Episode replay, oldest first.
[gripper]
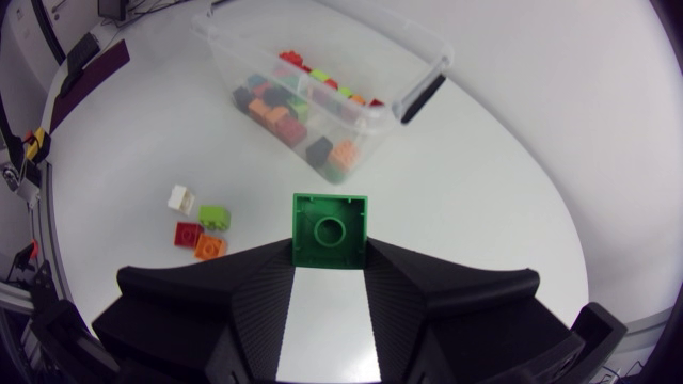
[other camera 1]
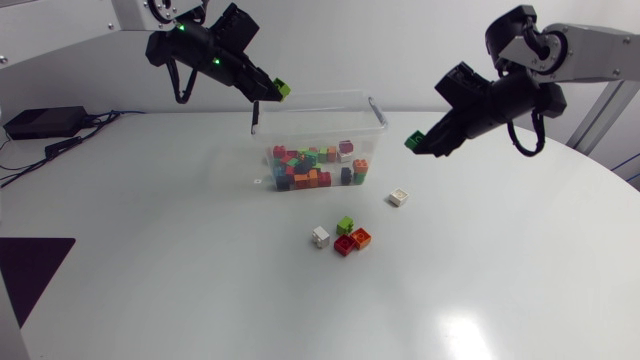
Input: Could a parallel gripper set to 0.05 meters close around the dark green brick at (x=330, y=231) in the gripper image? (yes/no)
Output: Yes
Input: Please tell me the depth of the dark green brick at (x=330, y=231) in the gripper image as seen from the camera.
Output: 0.100 meters
